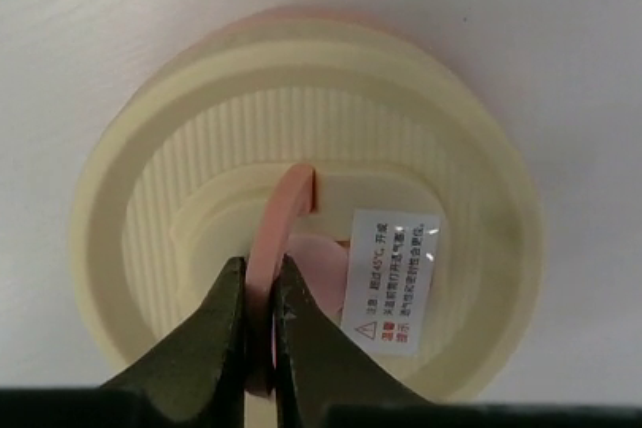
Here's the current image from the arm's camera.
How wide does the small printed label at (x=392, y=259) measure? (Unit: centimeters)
I'd estimate 2.0 cm.

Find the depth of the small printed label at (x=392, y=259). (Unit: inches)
I'd say 5.9 in.

